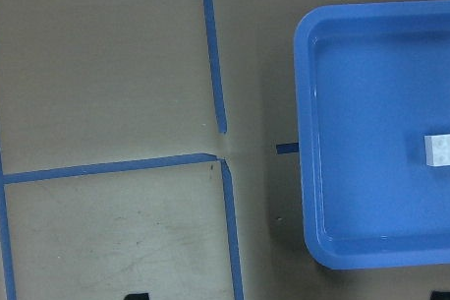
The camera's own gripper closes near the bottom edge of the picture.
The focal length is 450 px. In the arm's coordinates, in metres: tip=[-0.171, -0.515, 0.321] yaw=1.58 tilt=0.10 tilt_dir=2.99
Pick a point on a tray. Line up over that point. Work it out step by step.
Tray: at (393, 73)
Going straight down, the gripper lands at: (264, 185)
Offset right in the image ≈ 0.140 m
Offset up in the image ≈ 0.120 m
Image right, in the arm's axes = (cos(yaw), sin(yaw)) = (cos(1.58), sin(1.58)) = (-0.009, 1.000)
Image up, in the arm's axes = (-sin(yaw), cos(yaw)) = (-1.000, -0.009)
Move = offset right · image right + offset up · image up = 0.140 · (-0.009, 1.000) + 0.120 · (-1.000, -0.009) = (-0.121, 0.139) m
New position = tip + move = (-0.171, -0.515) + (-0.121, 0.139) = (-0.292, -0.376) m
Distance to move = √((-0.121)² + 0.139²) = 0.184 m
Lined up before the move (within 0.02 m)? 0.184 ≥ 0.02, so no
